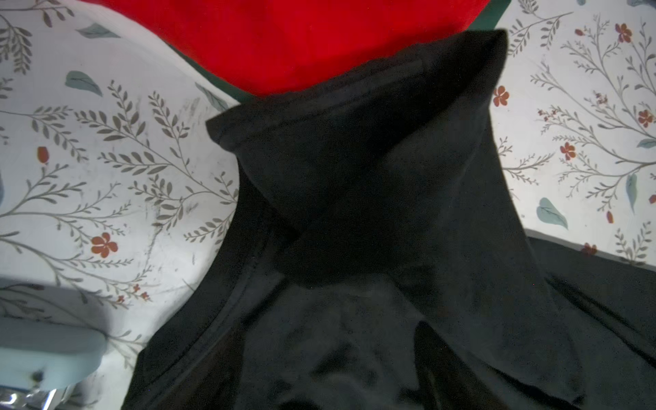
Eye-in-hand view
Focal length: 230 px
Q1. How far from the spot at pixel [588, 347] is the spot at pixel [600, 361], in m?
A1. 0.014 m

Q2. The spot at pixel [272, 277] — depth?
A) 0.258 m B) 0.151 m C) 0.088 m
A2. B)

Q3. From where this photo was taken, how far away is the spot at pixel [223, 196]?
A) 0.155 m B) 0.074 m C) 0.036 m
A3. A)

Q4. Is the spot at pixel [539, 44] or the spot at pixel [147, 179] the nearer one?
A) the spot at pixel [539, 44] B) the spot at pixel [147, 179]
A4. B)

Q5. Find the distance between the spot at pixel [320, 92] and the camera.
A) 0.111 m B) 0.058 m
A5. A)

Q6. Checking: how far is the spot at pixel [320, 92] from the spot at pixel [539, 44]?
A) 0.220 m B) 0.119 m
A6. A)

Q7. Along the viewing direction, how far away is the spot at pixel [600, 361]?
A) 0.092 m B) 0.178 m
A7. B)

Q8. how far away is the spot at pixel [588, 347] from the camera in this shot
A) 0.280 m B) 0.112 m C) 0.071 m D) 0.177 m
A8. D)

